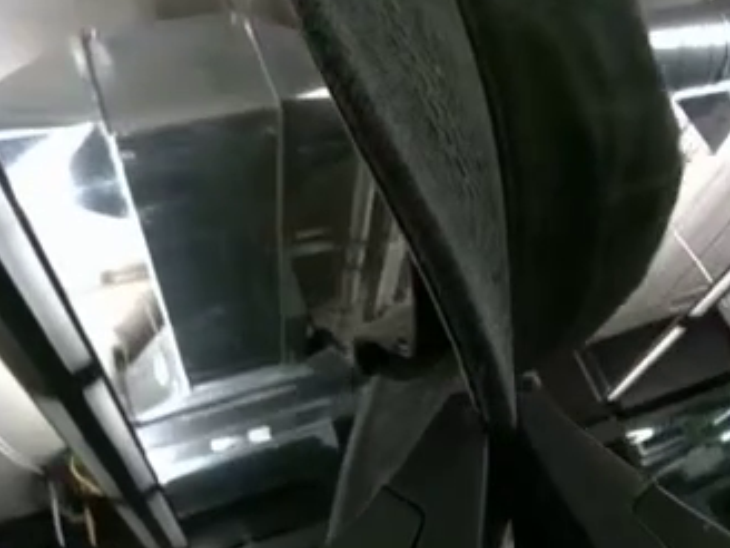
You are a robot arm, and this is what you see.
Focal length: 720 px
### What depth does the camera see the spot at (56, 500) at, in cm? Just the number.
449.3

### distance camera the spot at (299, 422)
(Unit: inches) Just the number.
156.6

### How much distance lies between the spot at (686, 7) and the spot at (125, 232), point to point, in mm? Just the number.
1877

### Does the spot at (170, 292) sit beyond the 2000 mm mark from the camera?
Yes.

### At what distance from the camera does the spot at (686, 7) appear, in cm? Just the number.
228.1

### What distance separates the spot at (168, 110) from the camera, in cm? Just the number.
181.3

